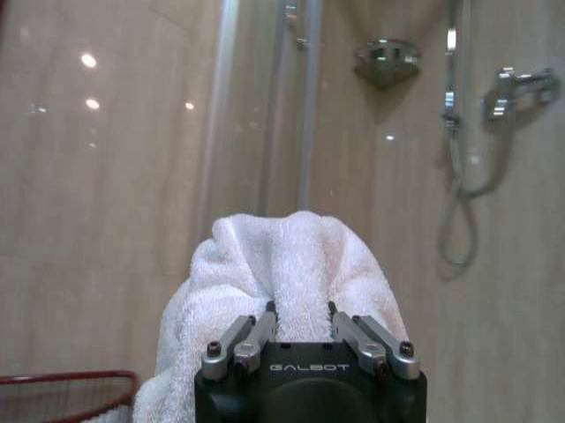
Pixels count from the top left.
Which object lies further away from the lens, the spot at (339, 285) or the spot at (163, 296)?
spot at (163, 296)
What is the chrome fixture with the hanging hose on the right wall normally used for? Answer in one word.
Showering
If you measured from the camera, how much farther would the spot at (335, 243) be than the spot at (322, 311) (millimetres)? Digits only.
42
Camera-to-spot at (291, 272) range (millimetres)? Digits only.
203
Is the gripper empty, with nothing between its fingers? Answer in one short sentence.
No, it is holding white cloth.
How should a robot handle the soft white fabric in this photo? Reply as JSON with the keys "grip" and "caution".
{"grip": "pinch a thick fold firmly between the fingers", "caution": "move slowly so loose parts do not snag on nearby things"}
